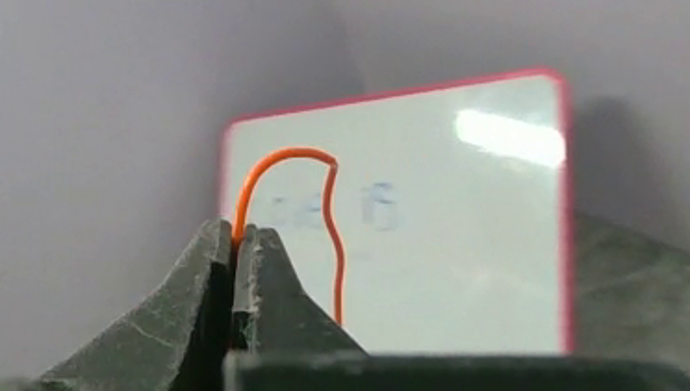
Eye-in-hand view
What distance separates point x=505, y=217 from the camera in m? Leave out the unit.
0.710

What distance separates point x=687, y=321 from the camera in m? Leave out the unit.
0.744

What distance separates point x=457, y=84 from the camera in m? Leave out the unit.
0.756

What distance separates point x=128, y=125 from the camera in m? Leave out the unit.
0.902

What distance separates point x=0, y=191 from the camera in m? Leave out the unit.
0.833

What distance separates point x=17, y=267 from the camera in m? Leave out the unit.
0.868

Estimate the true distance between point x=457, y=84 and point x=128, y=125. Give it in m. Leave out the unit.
0.381

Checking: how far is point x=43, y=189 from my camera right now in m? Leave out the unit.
0.861

